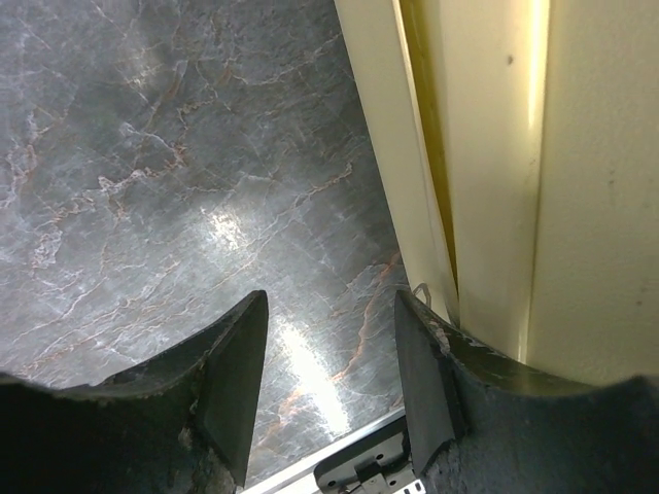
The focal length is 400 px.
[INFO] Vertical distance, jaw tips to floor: 2.7 in
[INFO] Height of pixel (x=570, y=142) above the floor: 5.1 in
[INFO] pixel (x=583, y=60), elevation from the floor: 5.1 in
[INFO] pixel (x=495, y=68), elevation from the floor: 4.5 in
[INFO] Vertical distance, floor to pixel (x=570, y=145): 5.1 in
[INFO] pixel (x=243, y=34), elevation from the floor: 0.0 in
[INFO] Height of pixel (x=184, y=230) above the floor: 0.0 in
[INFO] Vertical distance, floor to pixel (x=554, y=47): 4.9 in
